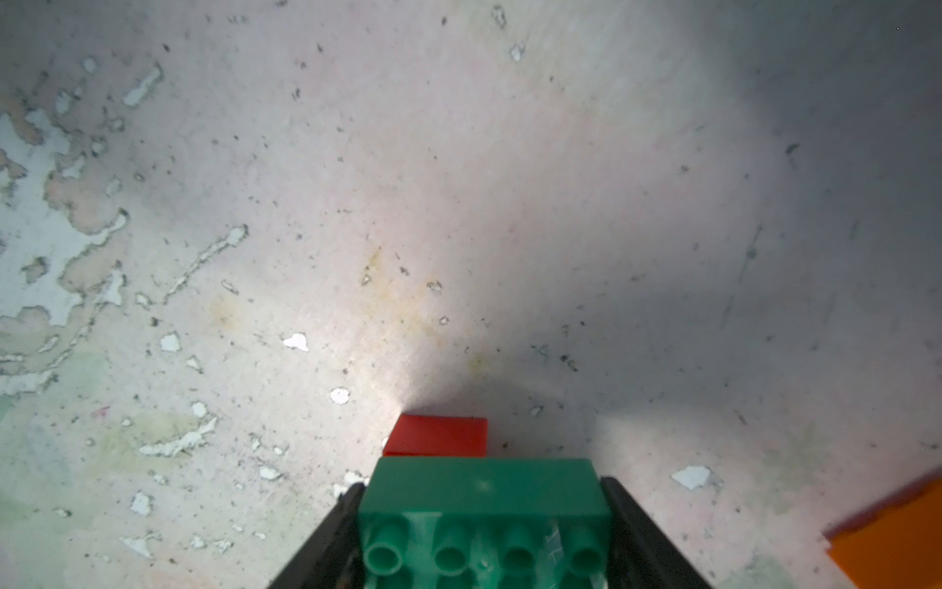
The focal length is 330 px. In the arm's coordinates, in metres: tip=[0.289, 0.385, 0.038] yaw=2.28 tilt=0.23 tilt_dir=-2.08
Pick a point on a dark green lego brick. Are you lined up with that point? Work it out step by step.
Dark green lego brick: at (462, 522)
Going straight down, the gripper lands at: (477, 491)
Error right in the picture ~ -0.002 m
Error up in the picture ~ 0.007 m, ignoring height (the point only appears below the landing spot because of the viewpoint)
Picture right, in the arm's axes = (cos(yaw), sin(yaw)) = (cos(2.28), sin(2.28)) = (-0.651, 0.759)
Picture up, in the arm's axes = (-sin(yaw), cos(yaw)) = (-0.759, -0.651)
Move = error right * picture right + error up * picture up = -0.002 * (-0.651, 0.759) + 0.007 * (-0.759, -0.651) = (-0.004, -0.006) m
Target = tip + move = (0.289, 0.385) + (-0.004, -0.006) = (0.285, 0.379) m
Distance to move = sqrt((-0.004)**2 + (-0.006)**2) = 0.007 m
Lined up (within 0.02 m)? 0.007 < 0.02, so yes
